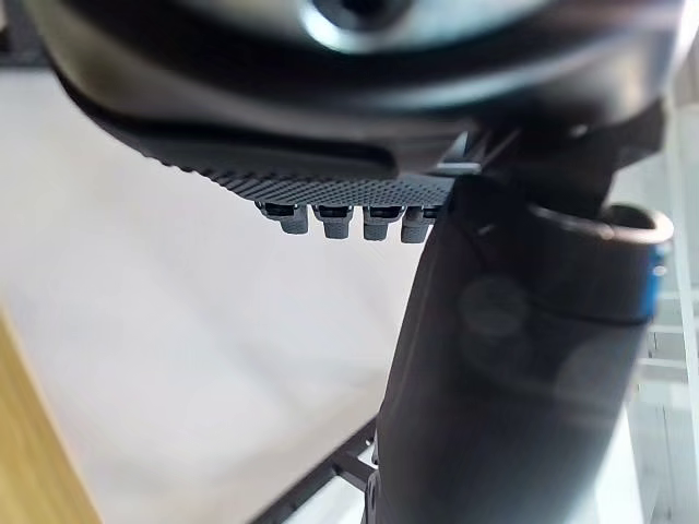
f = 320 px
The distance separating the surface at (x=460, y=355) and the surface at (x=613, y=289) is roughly 0.9 inches.
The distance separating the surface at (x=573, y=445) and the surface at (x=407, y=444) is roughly 1.1 inches.
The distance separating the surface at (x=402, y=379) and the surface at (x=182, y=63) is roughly 2.4 inches.
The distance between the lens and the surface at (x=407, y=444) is 2.4 inches.
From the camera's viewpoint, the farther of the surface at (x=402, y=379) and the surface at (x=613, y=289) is the surface at (x=402, y=379).
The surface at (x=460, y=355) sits 2.1 inches from the camera.
